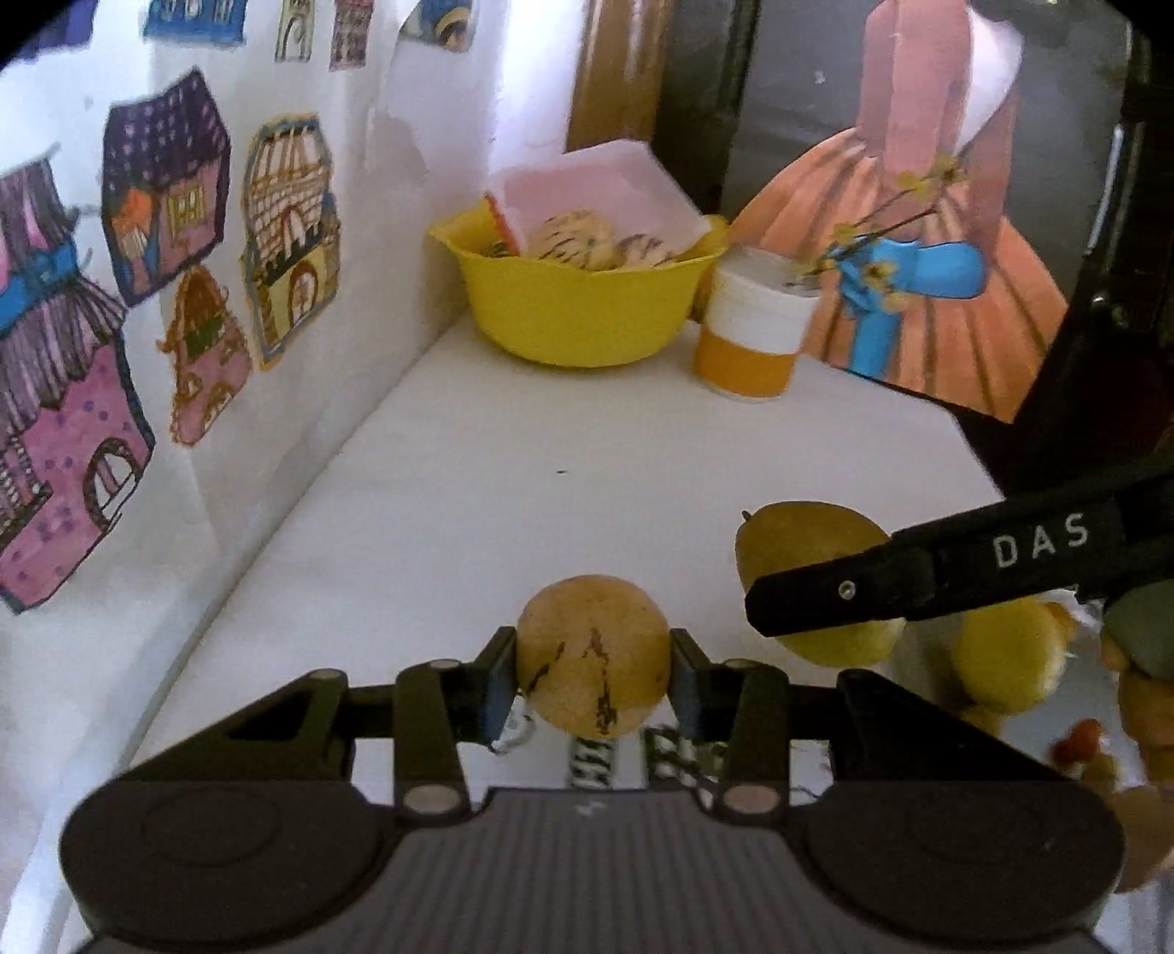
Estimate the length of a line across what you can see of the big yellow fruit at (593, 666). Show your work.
Actual size ≈ 4.4 cm
Edge pixels: (593, 575), (593, 738)
Apparent size = 738 − 575 = 163 px
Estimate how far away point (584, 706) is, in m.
0.13
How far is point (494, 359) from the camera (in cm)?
38.7
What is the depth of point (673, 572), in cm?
25.2
